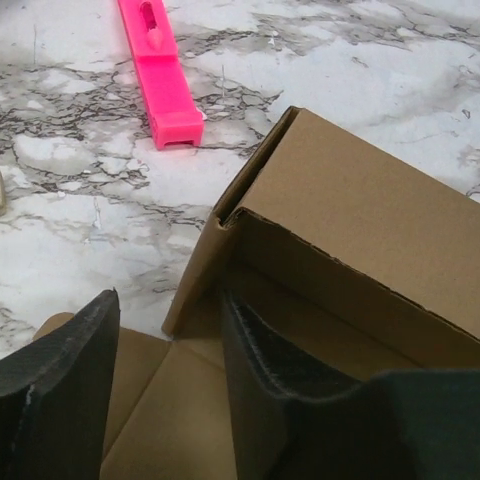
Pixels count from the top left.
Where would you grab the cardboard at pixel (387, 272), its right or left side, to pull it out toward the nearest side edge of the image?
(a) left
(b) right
(b) right

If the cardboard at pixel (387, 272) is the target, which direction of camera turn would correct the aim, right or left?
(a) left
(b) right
(b) right

